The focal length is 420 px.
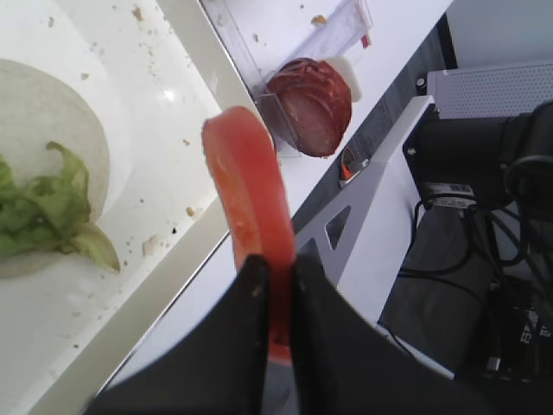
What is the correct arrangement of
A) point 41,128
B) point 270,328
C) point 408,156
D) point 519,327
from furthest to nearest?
point 519,327, point 408,156, point 41,128, point 270,328

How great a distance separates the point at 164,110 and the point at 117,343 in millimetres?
135

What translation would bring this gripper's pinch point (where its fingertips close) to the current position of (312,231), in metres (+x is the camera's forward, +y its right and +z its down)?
(0.390, 0.041, 0.025)

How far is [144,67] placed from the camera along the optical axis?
24.6 centimetres

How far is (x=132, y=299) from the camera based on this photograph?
24.9cm

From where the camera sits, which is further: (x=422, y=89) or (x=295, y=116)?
(x=422, y=89)

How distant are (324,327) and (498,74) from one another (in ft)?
6.84

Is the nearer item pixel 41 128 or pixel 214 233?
pixel 41 128

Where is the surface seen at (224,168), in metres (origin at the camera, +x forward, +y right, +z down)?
(0.115, -0.015, -0.005)

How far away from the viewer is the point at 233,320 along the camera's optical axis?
82 millimetres

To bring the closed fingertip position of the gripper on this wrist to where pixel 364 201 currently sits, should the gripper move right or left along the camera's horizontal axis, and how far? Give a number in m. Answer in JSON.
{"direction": "right", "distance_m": 0.091}

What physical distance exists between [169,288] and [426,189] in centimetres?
31.4

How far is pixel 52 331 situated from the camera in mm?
220

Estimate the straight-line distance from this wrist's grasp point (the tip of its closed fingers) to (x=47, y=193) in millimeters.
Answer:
112

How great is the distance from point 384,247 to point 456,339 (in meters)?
2.48

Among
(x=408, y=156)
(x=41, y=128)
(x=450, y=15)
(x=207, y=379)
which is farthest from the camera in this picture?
(x=450, y=15)

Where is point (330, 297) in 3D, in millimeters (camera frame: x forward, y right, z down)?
(91, 11, 24)

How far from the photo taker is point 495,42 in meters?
1.90

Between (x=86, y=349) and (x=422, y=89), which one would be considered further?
(x=422, y=89)

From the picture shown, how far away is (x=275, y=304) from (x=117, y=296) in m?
0.17

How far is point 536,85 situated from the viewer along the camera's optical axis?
5.836 ft

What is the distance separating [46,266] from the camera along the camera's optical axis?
206mm

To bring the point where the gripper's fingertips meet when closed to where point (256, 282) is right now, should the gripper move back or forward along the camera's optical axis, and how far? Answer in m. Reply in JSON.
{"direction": "back", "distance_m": 0.023}

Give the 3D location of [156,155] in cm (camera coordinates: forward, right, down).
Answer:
(25.6, -7.3, -1.9)

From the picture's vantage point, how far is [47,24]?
0.21m

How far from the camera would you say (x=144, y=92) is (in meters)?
0.25

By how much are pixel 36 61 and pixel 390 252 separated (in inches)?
16.03
